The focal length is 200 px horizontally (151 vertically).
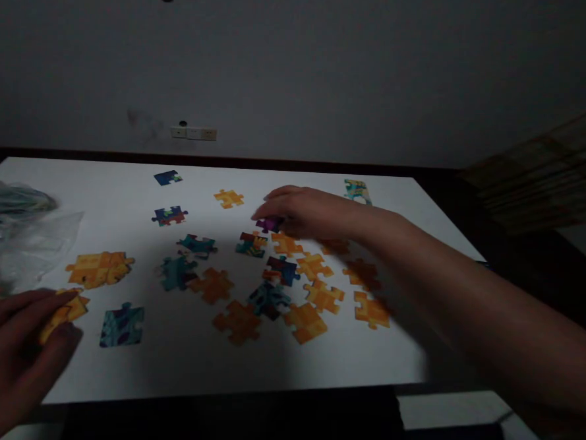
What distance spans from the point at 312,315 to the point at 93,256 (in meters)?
0.317

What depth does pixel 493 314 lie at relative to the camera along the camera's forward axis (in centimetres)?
25.7

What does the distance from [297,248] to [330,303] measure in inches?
4.17

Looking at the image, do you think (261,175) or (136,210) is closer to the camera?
(136,210)

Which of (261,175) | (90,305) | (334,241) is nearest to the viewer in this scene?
(90,305)

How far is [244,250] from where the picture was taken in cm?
31.8

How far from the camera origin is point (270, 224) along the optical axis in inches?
14.37

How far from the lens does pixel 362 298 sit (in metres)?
0.347

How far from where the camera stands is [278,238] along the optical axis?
35.3 centimetres

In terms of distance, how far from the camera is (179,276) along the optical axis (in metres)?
0.259

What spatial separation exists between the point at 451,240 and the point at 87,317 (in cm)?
60.7

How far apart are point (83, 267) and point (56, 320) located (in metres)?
0.076

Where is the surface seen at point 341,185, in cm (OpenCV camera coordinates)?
(9.7, -10.2, 49.4)

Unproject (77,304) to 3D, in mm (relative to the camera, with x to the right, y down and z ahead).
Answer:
(-260, 140, 191)

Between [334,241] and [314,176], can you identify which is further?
[314,176]

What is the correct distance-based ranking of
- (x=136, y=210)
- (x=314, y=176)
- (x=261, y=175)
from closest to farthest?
(x=136, y=210) < (x=261, y=175) < (x=314, y=176)

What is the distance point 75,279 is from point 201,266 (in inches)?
6.51

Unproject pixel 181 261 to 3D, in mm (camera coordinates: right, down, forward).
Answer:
(-161, 82, 271)

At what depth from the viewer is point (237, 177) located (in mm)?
410

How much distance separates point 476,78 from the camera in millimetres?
1467

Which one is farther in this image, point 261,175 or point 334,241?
point 261,175

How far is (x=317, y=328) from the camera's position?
0.972 ft

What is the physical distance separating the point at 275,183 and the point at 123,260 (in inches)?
13.16
